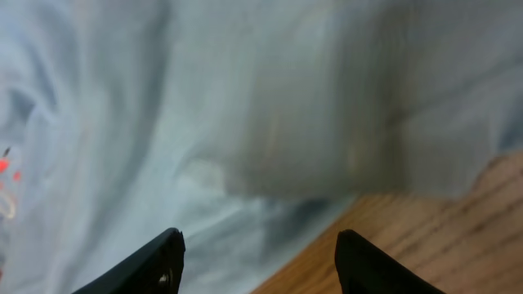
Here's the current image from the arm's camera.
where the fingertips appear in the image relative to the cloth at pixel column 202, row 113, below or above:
below
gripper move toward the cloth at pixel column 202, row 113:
left 3.2cm / up 2.6cm / forward 7.0cm
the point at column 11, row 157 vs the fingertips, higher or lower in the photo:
higher
